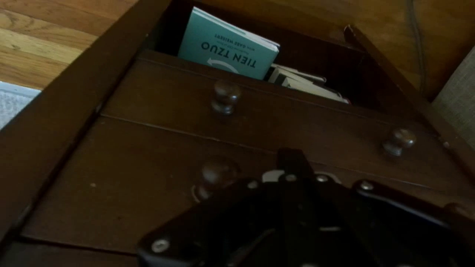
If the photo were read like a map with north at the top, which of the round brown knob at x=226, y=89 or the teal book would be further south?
the round brown knob
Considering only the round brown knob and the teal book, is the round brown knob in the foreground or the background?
the foreground
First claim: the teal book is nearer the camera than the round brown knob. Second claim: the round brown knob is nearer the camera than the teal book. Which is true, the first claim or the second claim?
the second claim
